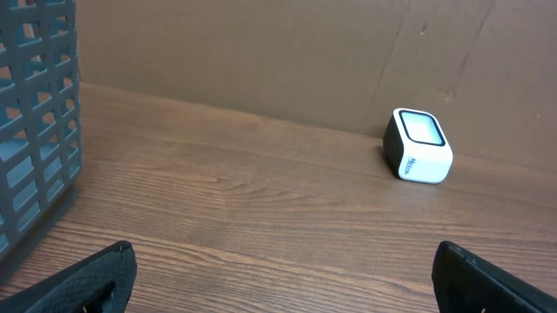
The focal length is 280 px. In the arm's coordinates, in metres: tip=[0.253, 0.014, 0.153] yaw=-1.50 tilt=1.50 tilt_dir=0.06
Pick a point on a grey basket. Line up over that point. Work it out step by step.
Grey basket: pixel (41, 157)
Spot straight below the gripper: below the image
Gap right in the image ≈ -0.187 m
Gap up in the image ≈ 0.135 m
Image right, in the arm's axes = (cos(yaw), sin(yaw)) = (cos(-1.50), sin(-1.50)) = (0.071, -0.997)
Image up, in the arm's axes = (-sin(yaw), cos(yaw)) = (0.997, 0.071)
Move = gap right * image right + gap up * image up = -0.187 * (0.071, -0.997) + 0.135 * (0.997, 0.071) = (0.121, 0.196) m
New position = tip + move = (0.253, 0.014) + (0.121, 0.196) = (0.374, 0.210) m
Distance to move = sqrt(0.121^2 + 0.196^2) = 0.230 m
Lined up to begin with (within 0.02 m)? 0.230 >= 0.02, so no
